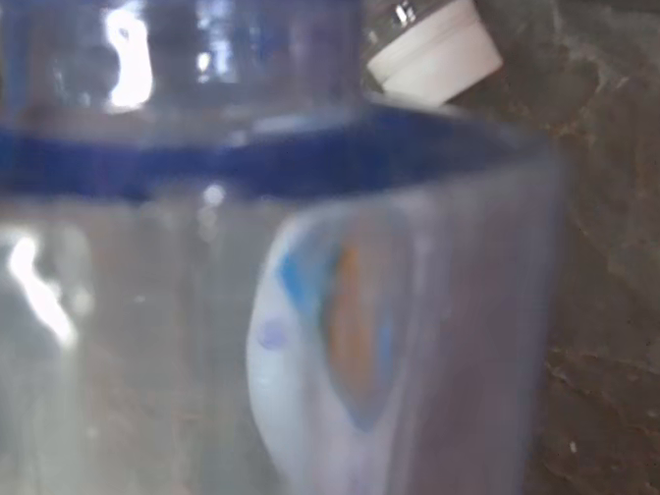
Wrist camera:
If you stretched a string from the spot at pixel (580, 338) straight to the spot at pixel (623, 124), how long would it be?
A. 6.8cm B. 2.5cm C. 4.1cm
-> A. 6.8cm
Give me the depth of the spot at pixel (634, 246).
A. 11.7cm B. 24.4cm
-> B. 24.4cm
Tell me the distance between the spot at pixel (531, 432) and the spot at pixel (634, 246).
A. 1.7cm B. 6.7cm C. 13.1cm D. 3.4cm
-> B. 6.7cm
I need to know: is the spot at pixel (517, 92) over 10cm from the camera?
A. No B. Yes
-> B. Yes
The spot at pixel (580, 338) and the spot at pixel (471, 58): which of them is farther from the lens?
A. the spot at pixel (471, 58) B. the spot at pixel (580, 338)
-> B. the spot at pixel (580, 338)
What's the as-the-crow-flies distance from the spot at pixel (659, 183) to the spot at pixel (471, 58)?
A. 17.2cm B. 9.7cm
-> B. 9.7cm
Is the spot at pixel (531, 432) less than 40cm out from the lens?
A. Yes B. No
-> A. Yes
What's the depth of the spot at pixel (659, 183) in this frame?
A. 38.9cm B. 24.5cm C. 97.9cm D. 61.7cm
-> B. 24.5cm
